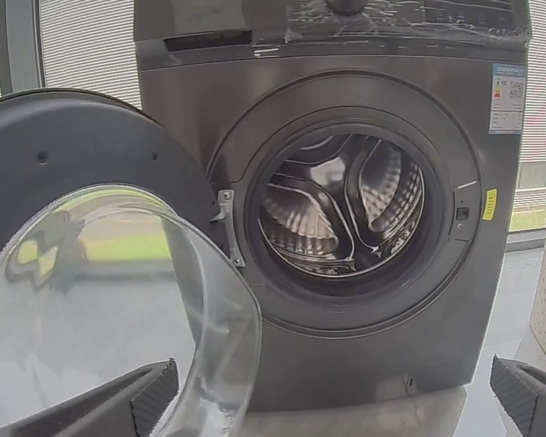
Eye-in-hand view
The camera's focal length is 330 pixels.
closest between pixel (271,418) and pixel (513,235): Pixel (271,418)
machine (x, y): (355,179)
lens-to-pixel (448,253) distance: 51.8 cm
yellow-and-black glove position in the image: Yellow-and-black glove not found
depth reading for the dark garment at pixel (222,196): Not in view
